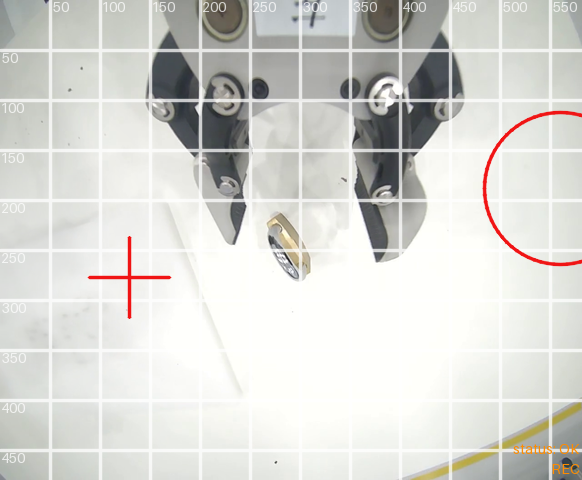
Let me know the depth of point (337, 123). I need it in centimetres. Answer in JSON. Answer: {"estimate_cm": 16.0}
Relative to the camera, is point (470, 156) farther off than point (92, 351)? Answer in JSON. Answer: {"estimate": false}
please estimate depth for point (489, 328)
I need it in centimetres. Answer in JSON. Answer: {"estimate_cm": 18.5}
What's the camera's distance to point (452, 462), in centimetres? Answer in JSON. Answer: {"estimate_cm": 21.6}
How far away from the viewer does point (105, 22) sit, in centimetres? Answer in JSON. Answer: {"estimate_cm": 15.1}
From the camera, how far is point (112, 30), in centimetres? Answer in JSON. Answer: {"estimate_cm": 15.2}
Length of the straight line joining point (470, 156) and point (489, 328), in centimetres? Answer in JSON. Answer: {"estimate_cm": 15.2}
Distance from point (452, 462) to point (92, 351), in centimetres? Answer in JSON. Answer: {"estimate_cm": 40.6}
